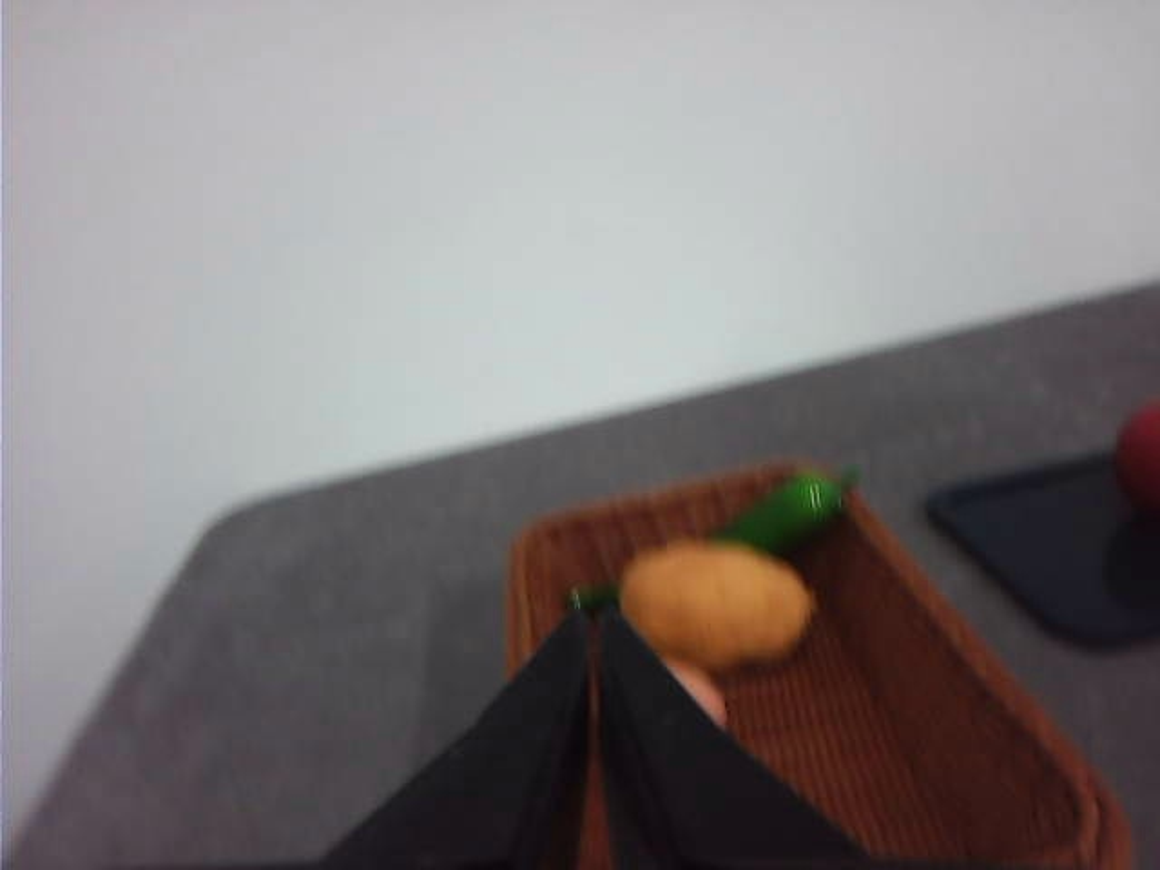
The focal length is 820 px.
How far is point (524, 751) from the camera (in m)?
0.08
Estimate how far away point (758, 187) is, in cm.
73.1
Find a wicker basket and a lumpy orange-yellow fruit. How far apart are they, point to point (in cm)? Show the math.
Wicker basket: at (892, 720), depth ≈ 37.0 cm
Lumpy orange-yellow fruit: at (711, 606), depth ≈ 39.2 cm
Gap across the image ≈ 9.0 cm
Depth gap = 39.2 - 37.0 = 2.2 cm
Straight-line distance = √(gap across the image² + depth gap²) = √(9.0² + 2.2²) = 9.3 cm
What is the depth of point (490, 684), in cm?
46.9
